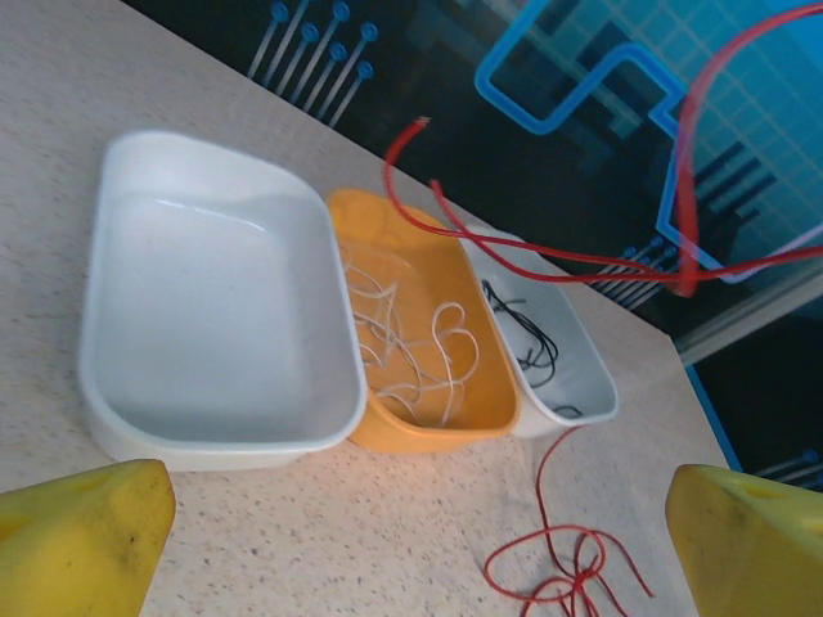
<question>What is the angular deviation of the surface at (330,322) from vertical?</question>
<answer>5°</answer>
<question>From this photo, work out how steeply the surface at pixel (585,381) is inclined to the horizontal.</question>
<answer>79°</answer>
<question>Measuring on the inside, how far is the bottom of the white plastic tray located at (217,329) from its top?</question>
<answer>6.4 centimeters</answer>
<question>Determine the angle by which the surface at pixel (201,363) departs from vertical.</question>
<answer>88°</answer>
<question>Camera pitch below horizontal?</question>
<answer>37°</answer>
